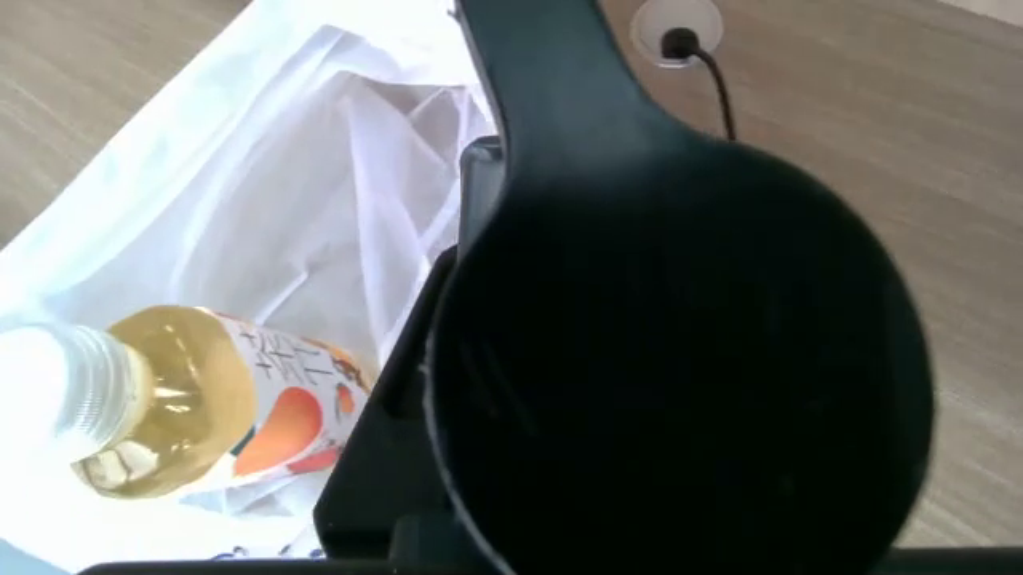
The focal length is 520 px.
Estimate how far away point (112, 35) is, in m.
0.41
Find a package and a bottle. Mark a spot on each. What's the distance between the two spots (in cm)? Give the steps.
Package: at (264, 194), depth ≈ 30.8 cm
Bottle: at (189, 398), depth ≈ 16.2 cm
Gap across the image ≈ 9.9 cm
Depth gap = 30.8 - 16.2 = 14.6 cm
Total distance = √(gap across the image² + depth gap²) = √(9.9² + 14.6²) = 17.6 cm
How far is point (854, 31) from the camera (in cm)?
30.5
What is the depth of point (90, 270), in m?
0.25
